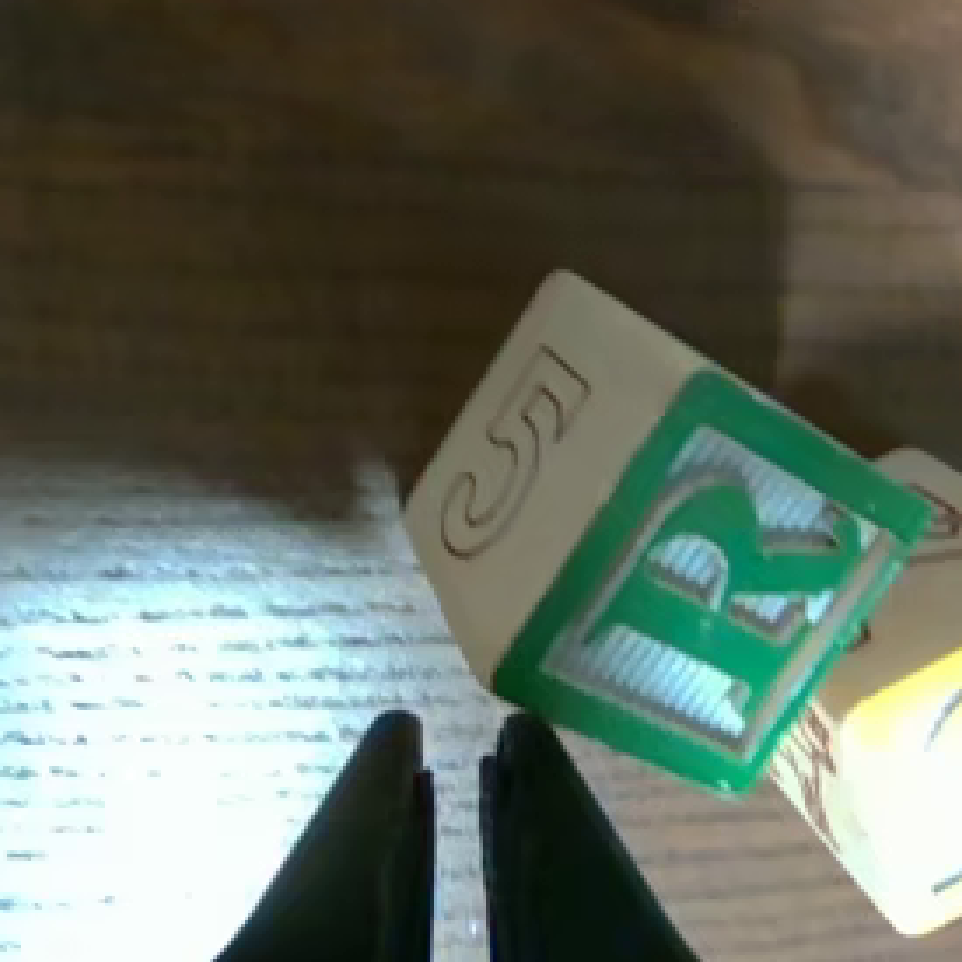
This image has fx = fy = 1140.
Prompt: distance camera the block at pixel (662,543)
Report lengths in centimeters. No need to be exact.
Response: Along the camera's viewing axis, the block at pixel (662,543) is 9 cm out.

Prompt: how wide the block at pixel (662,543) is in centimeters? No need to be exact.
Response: The physical width of the block at pixel (662,543) comes out to 4 cm.

